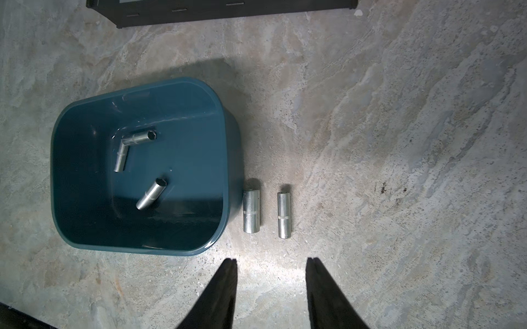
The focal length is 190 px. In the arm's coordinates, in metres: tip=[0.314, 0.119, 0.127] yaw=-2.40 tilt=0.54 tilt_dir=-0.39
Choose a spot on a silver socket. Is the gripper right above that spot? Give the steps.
Silver socket: pixel (251, 195)
Where the gripper would land: (294, 211)
Error right in the image ≈ -0.046 m
Error up in the image ≈ 0.018 m
Image right, in the arm's axes = (cos(yaw), sin(yaw)) = (cos(-2.40), sin(-2.40)) = (-0.737, -0.675)
Image up, in the arm's axes = (-sin(yaw), cos(yaw)) = (0.675, -0.737)
Move = error right * image right + error up * image up = -0.046 * (-0.737, -0.675) + 0.018 * (0.675, -0.737) = (0.046, 0.018) m
Goal = tip + move = (0.314, 0.119) + (0.046, 0.018) = (0.360, 0.137) m
Distance to move = sqrt(0.046^2 + 0.018^2) = 0.049 m
Lined up (within 0.02 m)? 0.049 >= 0.02, so no
